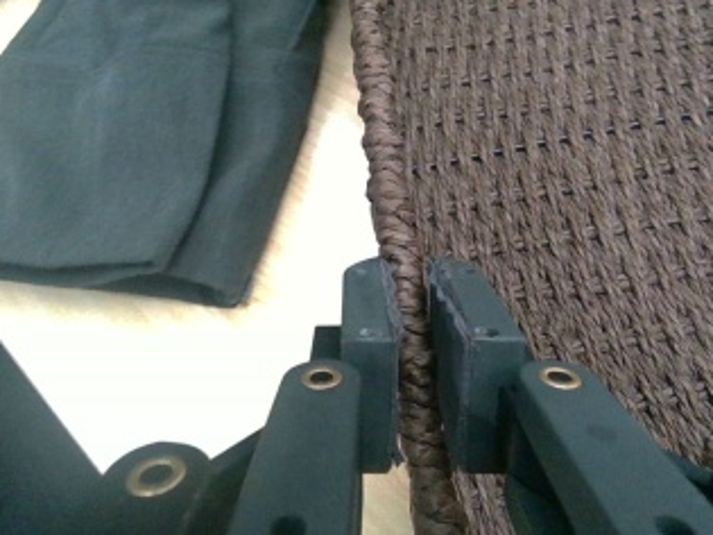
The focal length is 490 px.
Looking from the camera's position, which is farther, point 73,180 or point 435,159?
point 73,180

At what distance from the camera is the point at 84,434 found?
229 millimetres

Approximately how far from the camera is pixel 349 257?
0.242 m

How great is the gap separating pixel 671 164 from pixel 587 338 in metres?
0.081

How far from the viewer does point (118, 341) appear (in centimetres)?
24.5

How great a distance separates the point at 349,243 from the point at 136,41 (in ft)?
0.461

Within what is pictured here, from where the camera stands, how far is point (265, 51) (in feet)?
0.829

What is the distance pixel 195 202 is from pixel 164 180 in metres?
0.021

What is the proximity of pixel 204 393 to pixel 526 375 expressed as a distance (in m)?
0.187

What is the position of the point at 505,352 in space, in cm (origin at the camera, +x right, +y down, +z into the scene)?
(2.3, 1.3, 7.5)

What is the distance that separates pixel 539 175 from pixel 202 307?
16.7cm

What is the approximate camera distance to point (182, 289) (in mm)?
232

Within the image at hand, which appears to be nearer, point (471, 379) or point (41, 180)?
point (471, 379)

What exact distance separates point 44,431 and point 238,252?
0.448ft

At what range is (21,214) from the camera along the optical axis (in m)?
0.237

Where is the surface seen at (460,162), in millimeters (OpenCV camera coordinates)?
(43, -44, 204)

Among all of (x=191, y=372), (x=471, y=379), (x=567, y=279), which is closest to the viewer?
(x=471, y=379)

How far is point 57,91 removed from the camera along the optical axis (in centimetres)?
26.6

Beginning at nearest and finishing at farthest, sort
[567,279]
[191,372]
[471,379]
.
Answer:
[471,379] < [567,279] < [191,372]

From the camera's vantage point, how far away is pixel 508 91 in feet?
0.698

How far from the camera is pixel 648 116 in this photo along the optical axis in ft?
0.662

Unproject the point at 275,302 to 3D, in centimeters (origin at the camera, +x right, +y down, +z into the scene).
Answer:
(-3.9, 1.7, 23.9)

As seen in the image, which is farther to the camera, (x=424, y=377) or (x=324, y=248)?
(x=324, y=248)
